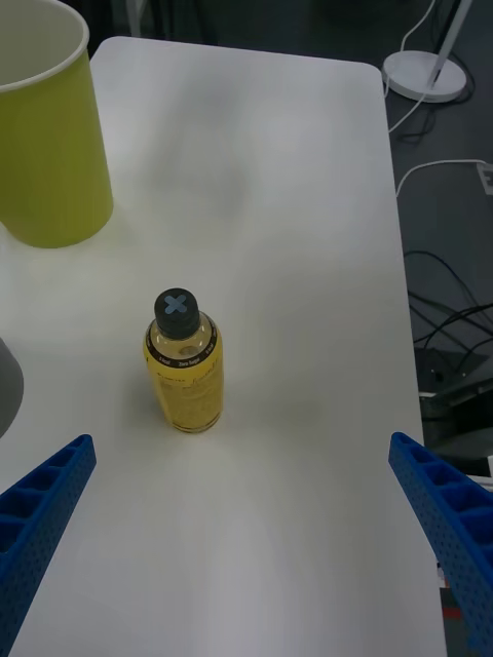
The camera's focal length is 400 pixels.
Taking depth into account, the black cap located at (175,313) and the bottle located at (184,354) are 1.5 in apart.
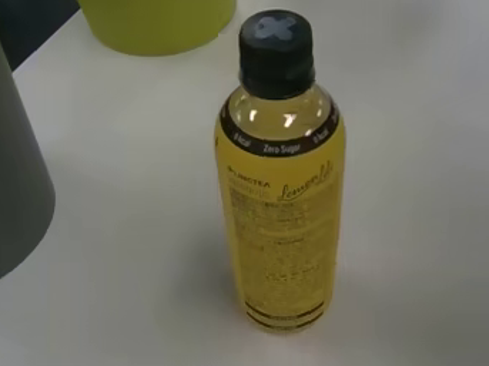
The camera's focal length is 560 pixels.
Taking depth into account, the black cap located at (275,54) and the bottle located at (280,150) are 1.6 in apart.
